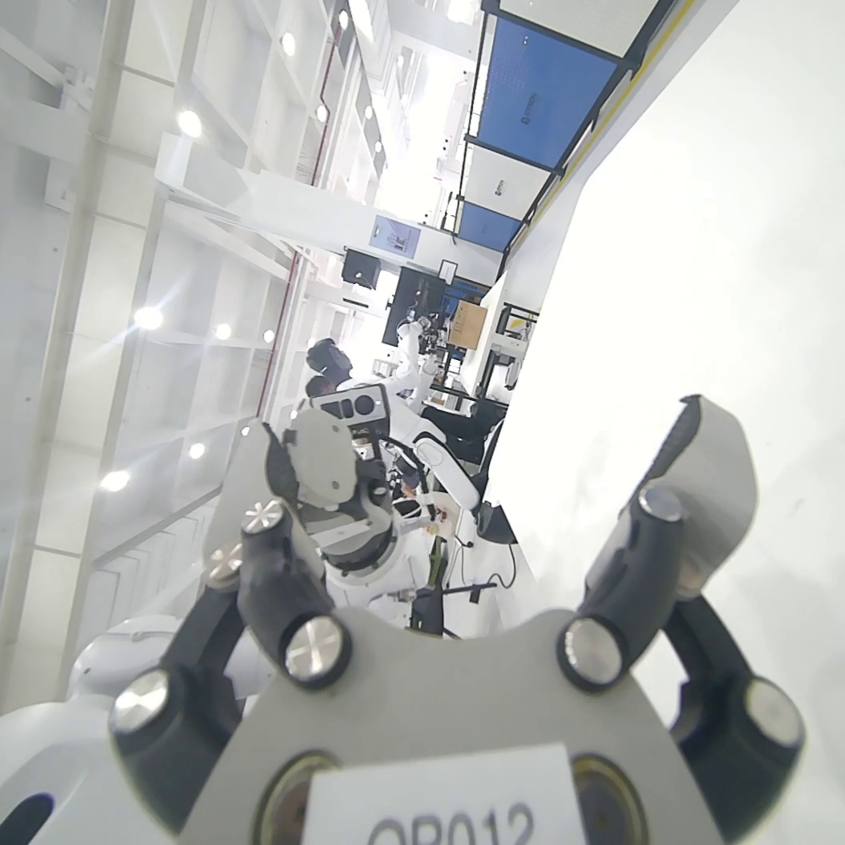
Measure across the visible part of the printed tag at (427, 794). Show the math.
True size ≈ 3.3 cm
Opposite edges: (308, 794), (575, 794)
Size in pixels = 575 − 308 = 267 px
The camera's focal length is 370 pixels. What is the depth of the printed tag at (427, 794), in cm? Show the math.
Distance from the camera = focal length × true size / size in pixels = 370 × 3.3 / 267 = 4.6 cm
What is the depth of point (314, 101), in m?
4.608
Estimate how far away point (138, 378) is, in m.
3.650
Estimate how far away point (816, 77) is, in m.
0.213
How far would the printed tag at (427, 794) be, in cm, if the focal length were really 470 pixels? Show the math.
Distance from the camera = focal length × true size / size in pixels = 470 × 3.3 / 267 = 5.8 cm
